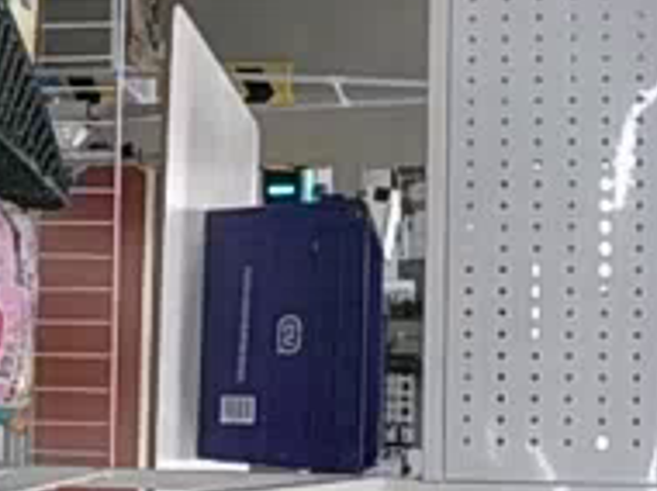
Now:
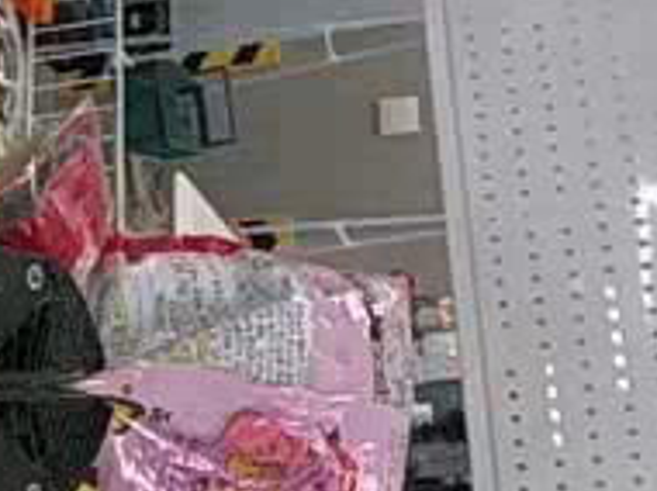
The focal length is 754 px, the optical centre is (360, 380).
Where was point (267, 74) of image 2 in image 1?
out of view
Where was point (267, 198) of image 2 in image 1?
[267, 45]
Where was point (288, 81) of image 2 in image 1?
out of view
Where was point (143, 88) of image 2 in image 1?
out of view
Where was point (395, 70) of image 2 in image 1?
out of view
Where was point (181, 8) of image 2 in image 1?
out of view
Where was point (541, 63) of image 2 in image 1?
out of view
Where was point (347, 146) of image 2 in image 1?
out of view
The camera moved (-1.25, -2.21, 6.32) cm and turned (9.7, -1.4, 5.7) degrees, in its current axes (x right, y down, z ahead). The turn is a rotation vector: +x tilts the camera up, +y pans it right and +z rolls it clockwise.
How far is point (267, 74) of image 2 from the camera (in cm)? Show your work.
In image 1: out of view, so can't triangulate
Depth by eye ≈ 245.2 cm
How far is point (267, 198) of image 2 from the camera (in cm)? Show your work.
In image 1: (267, 45)
Lens distortion: small
Without the rotation = (267, 45) rotated by (-9.7, 1.4, -5.7) degrees = (266, 198)
Parallax in x = 266 − 267 = -1 px, too small to triangulate
Depth by eye ≈ 242.1 cm
